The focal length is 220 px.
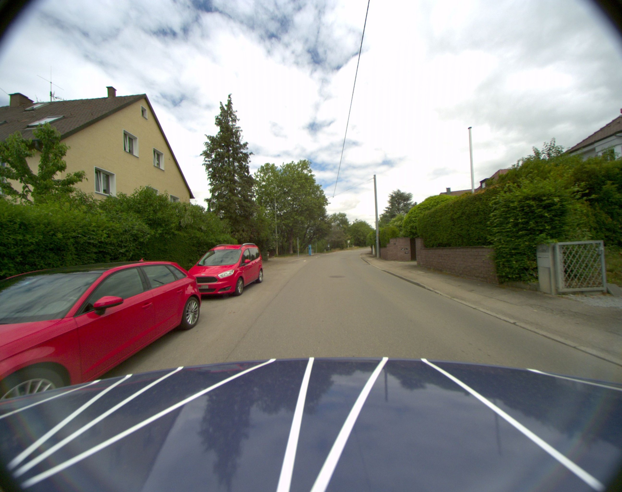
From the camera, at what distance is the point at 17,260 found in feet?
14.3

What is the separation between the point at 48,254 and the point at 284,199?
27.7 meters

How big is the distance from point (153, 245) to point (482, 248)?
474 inches

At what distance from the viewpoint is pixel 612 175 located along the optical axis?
6470 millimetres

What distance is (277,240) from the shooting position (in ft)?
104

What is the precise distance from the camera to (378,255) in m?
23.6

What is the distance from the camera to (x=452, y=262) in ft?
30.7

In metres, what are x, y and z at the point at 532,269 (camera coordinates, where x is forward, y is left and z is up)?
(5.79, -5.84, -0.56)

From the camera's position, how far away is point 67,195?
8.04 m

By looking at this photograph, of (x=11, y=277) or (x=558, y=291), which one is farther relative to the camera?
(x=558, y=291)

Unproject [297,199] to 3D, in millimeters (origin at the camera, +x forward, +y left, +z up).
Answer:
(29564, 1948, 6568)

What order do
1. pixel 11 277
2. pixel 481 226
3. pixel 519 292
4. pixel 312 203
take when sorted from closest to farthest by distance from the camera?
pixel 11 277 < pixel 519 292 < pixel 481 226 < pixel 312 203

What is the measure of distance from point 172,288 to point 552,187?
1064 centimetres

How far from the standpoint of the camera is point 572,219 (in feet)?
17.8

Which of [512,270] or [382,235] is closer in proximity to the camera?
[512,270]

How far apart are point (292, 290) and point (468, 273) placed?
6.68 meters

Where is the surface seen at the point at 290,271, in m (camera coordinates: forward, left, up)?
(15.34, 1.50, -1.59)

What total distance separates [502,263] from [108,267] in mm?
11706

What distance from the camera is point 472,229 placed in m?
8.28

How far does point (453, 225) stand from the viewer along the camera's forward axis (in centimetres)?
949

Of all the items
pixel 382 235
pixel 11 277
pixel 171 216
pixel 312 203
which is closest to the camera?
pixel 11 277

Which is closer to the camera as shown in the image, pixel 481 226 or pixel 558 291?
pixel 558 291

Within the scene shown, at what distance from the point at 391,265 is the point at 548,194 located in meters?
12.4
